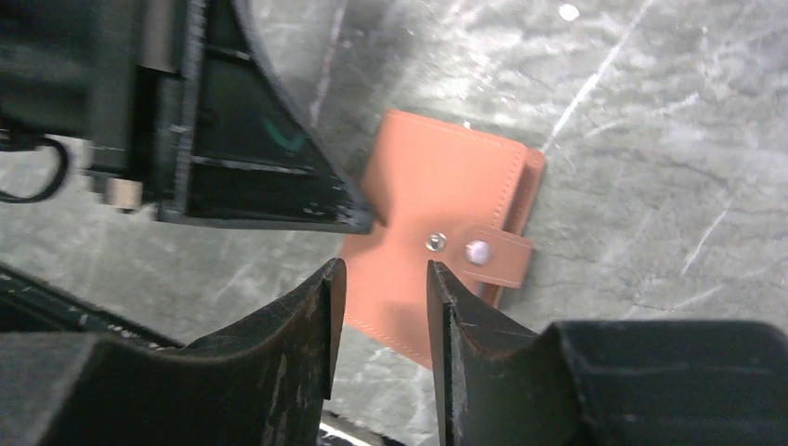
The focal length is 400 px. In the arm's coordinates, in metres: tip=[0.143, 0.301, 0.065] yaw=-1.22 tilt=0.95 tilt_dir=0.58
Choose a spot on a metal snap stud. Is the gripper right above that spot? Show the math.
Metal snap stud: pixel (436, 241)
Spot straight below the gripper: (416, 265)
Offset right in the picture ≈ 0.010 m
Offset up in the picture ≈ 0.011 m
Picture right, in the arm's axes = (cos(yaw), sin(yaw)) = (cos(-1.22), sin(-1.22)) = (0.344, -0.939)
Picture up, in the arm's axes = (-sin(yaw), cos(yaw)) = (0.939, 0.344)
Move = offset right × picture right + offset up × picture up = 0.010 × (0.344, -0.939) + 0.011 × (0.939, 0.344) = (0.014, -0.006) m
Target = tip + move = (0.143, 0.301) + (0.014, -0.006) = (0.157, 0.295) m
Distance to move = √(0.014² + (-0.006)²) = 0.015 m
Lined up (within 0.02 m)? 0.015 < 0.02, so yes
